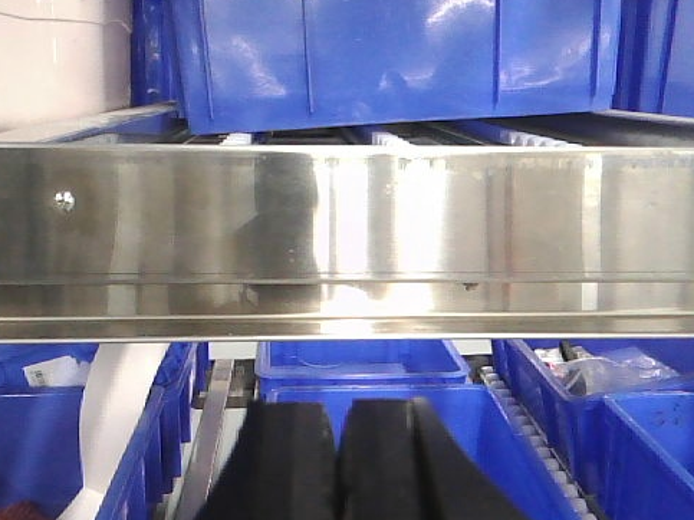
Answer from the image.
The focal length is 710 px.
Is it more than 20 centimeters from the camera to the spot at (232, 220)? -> Yes
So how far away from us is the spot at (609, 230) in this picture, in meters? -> 0.355 meters
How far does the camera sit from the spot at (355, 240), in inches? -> 13.7 inches
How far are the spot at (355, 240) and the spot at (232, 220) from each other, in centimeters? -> 6.0 centimeters
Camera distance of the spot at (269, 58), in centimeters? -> 67.5 centimeters
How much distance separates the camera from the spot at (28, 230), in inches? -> 13.2 inches
